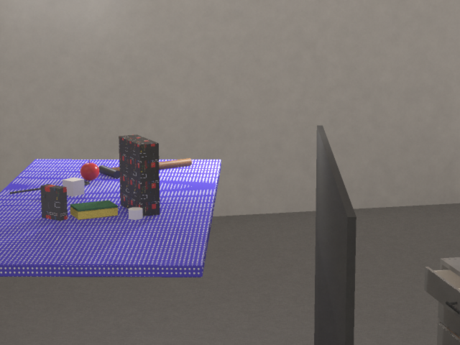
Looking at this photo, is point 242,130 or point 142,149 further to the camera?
point 242,130

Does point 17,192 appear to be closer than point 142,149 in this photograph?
No

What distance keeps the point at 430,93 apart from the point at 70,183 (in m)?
4.03

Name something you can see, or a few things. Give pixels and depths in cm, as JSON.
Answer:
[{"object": "block", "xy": [74, 186], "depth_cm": 319.5}]

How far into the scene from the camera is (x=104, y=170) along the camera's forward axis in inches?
137.21

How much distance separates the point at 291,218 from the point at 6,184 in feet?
5.60

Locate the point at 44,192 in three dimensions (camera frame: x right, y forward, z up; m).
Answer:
(-0.496, 2.922, -0.053)

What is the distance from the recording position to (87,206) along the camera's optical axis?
9.661 ft

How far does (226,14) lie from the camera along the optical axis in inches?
253.39

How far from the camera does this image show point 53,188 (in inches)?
114.24

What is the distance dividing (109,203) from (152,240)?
311mm

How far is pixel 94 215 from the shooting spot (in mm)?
2933

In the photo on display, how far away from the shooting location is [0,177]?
20.825 feet

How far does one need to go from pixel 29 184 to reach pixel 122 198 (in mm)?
437

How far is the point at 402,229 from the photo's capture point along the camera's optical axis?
6333 mm

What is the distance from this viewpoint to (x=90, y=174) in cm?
339.2

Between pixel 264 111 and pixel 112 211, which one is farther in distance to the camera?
pixel 264 111

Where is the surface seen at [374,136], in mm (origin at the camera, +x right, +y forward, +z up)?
(896, 6777, 226)
